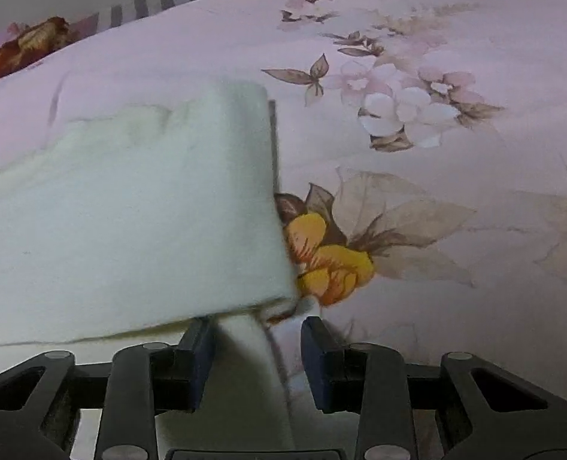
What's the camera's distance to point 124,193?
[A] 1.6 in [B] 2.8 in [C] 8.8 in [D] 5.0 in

C

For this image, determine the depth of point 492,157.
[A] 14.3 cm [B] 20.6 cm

B

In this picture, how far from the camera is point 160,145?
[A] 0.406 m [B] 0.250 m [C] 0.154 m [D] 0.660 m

B

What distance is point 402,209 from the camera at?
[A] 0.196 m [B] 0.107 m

A

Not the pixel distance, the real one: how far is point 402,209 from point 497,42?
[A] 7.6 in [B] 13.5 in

A

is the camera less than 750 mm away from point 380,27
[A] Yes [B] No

A

